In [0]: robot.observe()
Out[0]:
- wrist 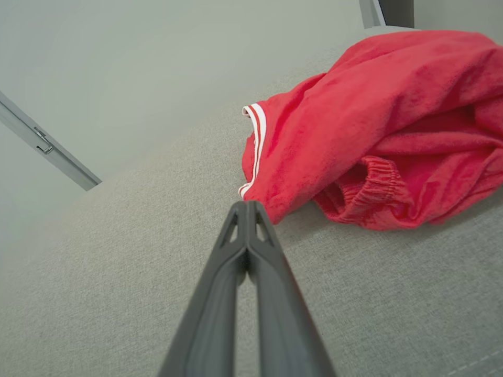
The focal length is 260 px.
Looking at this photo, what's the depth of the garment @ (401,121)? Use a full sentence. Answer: The camera is separated from the garment @ (401,121) by 15.5 cm.
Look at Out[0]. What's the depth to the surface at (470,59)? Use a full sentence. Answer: The surface at (470,59) is at a depth of 14.1 cm.
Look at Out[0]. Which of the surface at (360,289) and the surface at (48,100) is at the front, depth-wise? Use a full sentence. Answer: In the depth comparison of the surface at (360,289) and the surface at (48,100), the closer one is the surface at (360,289).
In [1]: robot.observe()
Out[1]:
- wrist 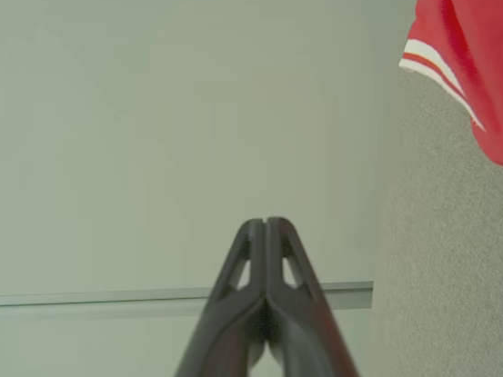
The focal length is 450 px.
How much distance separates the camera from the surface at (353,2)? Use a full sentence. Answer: Looking through the camera, the surface at (353,2) is about 64.0 cm away.
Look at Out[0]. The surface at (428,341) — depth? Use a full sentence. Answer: The distance between the camera and the surface at (428,341) comes out to 14.3 cm.
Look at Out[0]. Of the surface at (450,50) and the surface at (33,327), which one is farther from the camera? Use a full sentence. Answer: Between the surface at (33,327) and the surface at (450,50), the object deeper in the scene is the surface at (33,327).
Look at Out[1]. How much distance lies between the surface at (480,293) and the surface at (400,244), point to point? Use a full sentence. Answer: Measured in 3D, the distance from the surface at (480,293) to the surface at (400,244) is 10.2 cm.
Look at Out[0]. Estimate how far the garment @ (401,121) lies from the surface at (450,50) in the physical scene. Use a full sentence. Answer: Going straight from the surface at (450,50) to the garment @ (401,121) covers 5.4 cm.
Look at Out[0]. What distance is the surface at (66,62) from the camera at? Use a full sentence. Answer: The surface at (66,62) has a depth from the camera of 61.6 cm.
